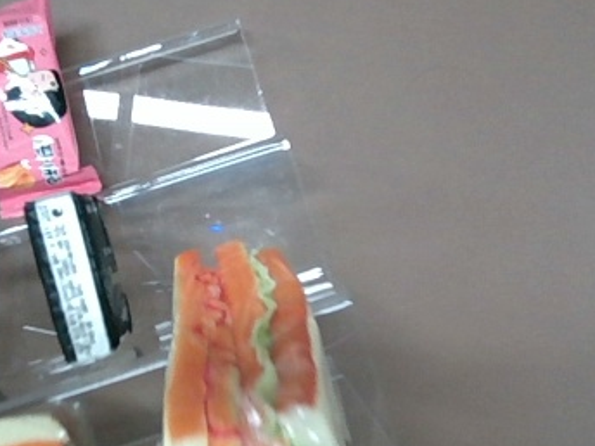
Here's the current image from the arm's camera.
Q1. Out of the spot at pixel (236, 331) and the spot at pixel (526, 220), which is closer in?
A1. The spot at pixel (236, 331).

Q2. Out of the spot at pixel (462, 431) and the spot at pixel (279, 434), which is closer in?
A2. The spot at pixel (279, 434).

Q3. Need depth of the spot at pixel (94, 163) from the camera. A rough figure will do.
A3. 42 cm.

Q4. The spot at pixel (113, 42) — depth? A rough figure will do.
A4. 43 cm.

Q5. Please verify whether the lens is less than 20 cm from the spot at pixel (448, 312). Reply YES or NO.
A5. NO.

